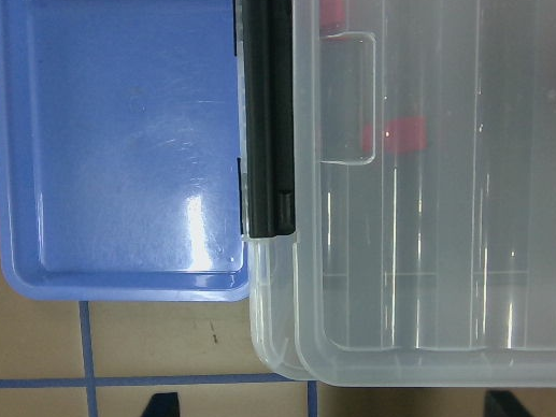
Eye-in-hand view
Depth of the spot at pixel (x=190, y=201) from the viewer, in m?
0.512 m.

Please give distance of the spot at pixel (x=160, y=162) from the spot at pixel (x=304, y=212). [m]
0.225 m.

I'd like the distance from the camera to the spot at pixel (x=160, y=162). [m]
0.510 m.

Estimate depth: the spot at pixel (x=217, y=365). [m]
0.527 m.

Could you tell me how far apart the spot at pixel (x=107, y=354) and the spot at pixel (x=217, y=365) really are, in m?
0.118 m.

What is the Euclidean distance between the spot at pixel (x=63, y=133) and the spot at pixel (x=190, y=201), in m?
0.146 m.

Estimate the distance between the camera and the spot at pixel (x=107, y=354). [m]
0.533 m.

Does the spot at pixel (x=304, y=212) lie beyond 0.8 m of the camera? Reply YES or NO.
NO.

